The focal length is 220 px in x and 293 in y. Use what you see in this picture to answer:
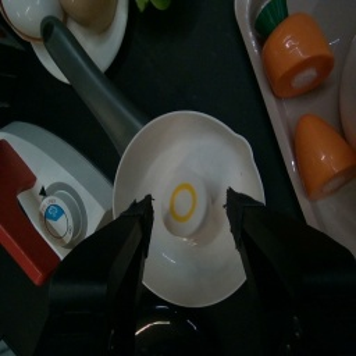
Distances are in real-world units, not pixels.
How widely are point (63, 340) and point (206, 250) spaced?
0.14m

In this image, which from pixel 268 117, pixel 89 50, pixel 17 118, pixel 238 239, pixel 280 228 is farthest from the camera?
pixel 17 118

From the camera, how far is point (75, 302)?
7.1 cm

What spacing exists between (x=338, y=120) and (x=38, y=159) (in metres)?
0.26

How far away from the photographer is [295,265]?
7.3 cm

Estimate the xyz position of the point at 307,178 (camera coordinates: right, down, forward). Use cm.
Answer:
(9.1, -0.2, 15.1)

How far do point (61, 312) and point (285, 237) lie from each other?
8.3 cm

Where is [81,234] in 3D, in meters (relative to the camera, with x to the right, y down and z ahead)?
(-0.091, 0.036, 0.206)

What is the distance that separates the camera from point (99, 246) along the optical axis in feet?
0.28

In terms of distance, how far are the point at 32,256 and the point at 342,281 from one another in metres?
0.19

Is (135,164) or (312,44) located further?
(135,164)

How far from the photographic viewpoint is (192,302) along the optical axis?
0.18 meters

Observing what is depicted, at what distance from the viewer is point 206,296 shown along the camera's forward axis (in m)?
0.18

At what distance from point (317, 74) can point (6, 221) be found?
0.781 feet

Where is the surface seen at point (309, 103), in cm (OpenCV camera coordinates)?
(9.7, -4.4, 16.0)

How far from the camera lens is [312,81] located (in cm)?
14.4

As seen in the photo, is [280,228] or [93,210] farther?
[93,210]

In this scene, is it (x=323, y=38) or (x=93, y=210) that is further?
(x=93, y=210)

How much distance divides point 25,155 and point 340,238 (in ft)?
0.93

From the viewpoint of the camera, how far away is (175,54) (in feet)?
0.59

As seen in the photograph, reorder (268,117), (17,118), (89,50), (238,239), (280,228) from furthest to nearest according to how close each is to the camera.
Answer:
(17,118)
(89,50)
(268,117)
(238,239)
(280,228)

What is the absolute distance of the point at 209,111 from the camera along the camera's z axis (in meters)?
0.18

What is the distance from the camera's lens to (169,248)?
7.79 inches
